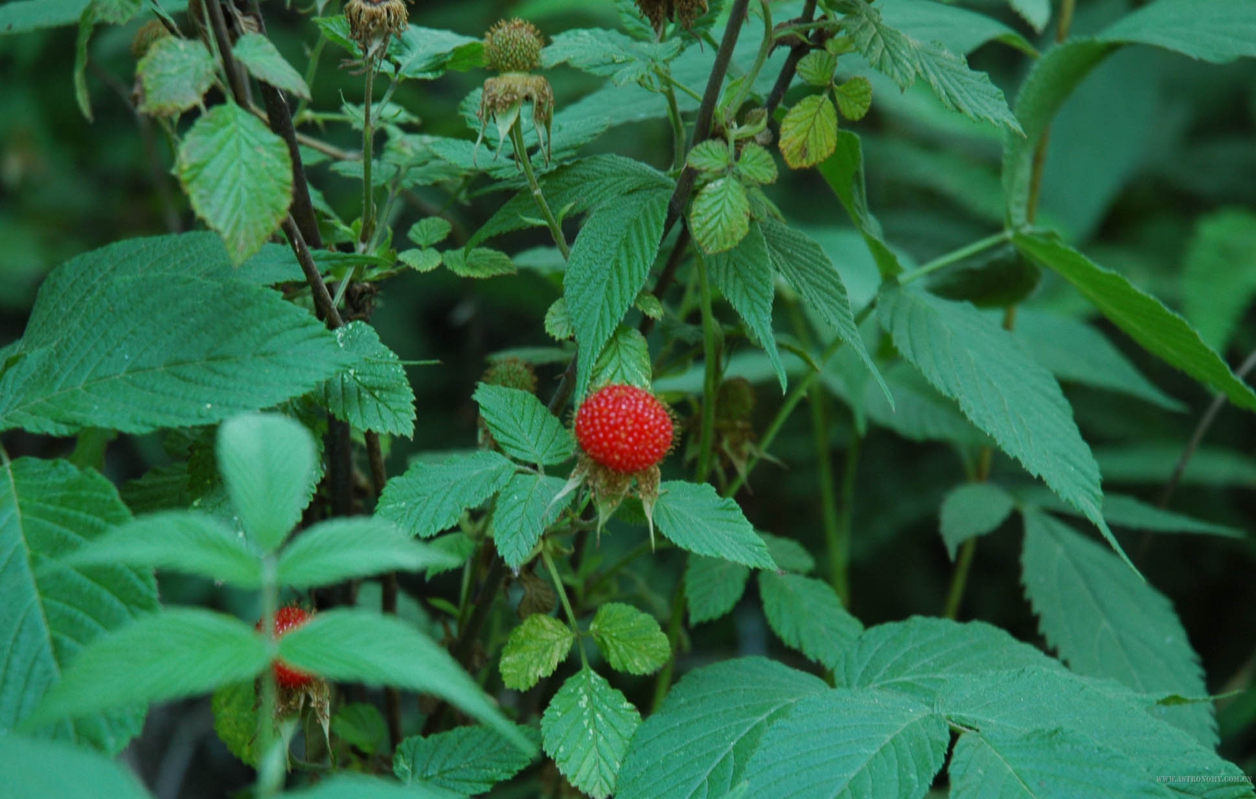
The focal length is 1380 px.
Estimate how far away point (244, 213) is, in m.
0.233
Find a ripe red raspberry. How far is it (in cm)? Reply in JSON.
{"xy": [623, 429], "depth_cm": 25.8}
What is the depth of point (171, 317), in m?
0.258
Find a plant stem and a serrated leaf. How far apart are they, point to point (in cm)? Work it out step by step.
Plant stem: pixel (711, 373), depth: about 30.4 cm
Serrated leaf: pixel (999, 392), depth: about 31.0 cm
Gap across the image: about 6.5 cm
Depth gap = 31.0 - 30.4 = 0.6 cm
Total distance = sqrt(gap across the image^2 + depth gap^2) = sqrt(6.5^2 + 0.6^2) = 6.5 cm
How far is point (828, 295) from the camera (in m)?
0.280
